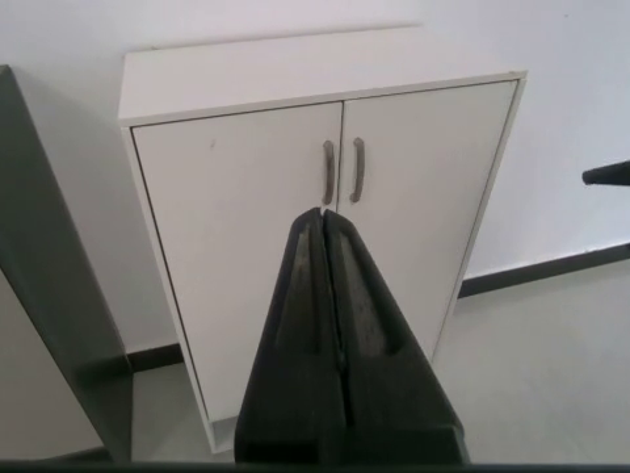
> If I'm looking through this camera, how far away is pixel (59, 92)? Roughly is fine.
764 mm.
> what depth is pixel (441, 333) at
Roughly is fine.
1034 mm.
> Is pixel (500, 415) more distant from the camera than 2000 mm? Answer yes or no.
No.
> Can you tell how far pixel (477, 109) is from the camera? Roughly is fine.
693 mm.
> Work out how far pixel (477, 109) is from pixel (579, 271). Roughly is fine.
1206 mm.
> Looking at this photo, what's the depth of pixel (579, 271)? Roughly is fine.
1614 mm.
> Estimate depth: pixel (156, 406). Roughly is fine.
1160 mm.
